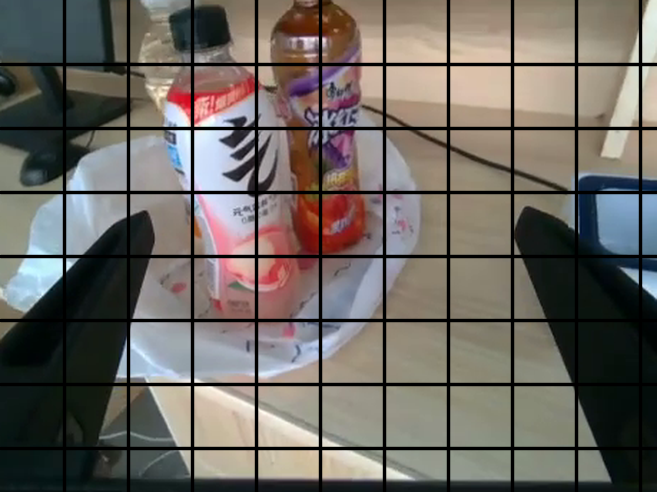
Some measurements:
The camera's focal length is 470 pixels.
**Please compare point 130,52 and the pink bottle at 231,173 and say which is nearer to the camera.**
The pink bottle at 231,173

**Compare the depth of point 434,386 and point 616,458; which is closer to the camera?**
Point 616,458

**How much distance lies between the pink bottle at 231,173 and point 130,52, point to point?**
Around 26.3 inches

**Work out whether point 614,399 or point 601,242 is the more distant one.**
Point 601,242

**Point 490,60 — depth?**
Around 22.4 inches

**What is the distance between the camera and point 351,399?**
Around 11.3 inches

